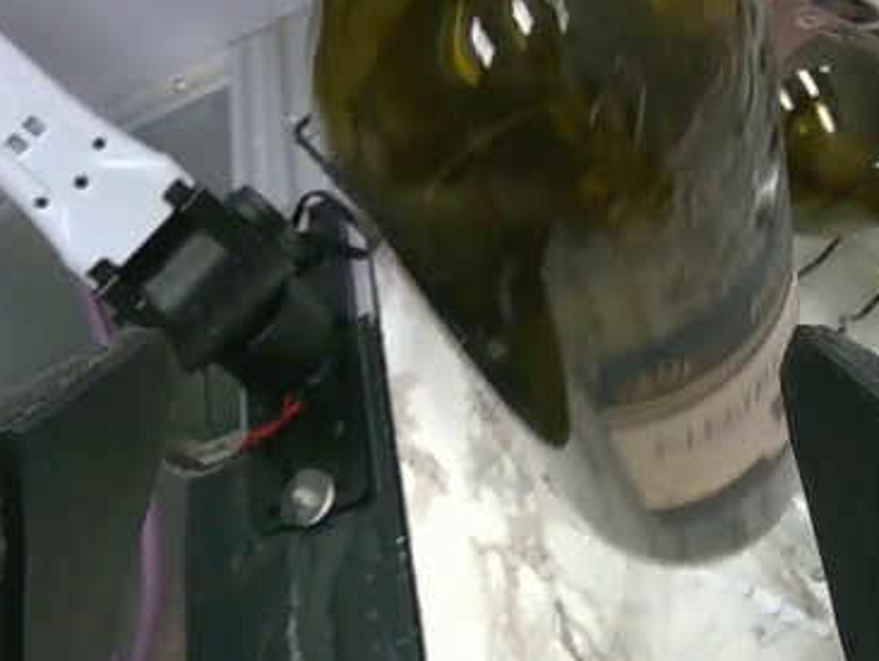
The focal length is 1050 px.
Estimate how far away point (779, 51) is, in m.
0.34
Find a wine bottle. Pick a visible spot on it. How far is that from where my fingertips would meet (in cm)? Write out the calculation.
Where the fingertips would meet: pixel (479, 349), depth: about 14.9 cm
Wine bottle: pixel (543, 70), depth: about 13.5 cm
Forward = object depth - fingertip depth = 13.5 - 14.9 = -1.4 cm
Right of the fingertips: about 0.9 cm
Down from the fingertips: about -3.8 cm
Total distance = sqrt(forward^2 + right^2 + down^2) = sqrt((-1.4)^2 + 0.9^2 + (-3.8)^2) = 4.1 cm
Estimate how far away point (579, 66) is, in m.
0.14
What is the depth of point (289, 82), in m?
0.72
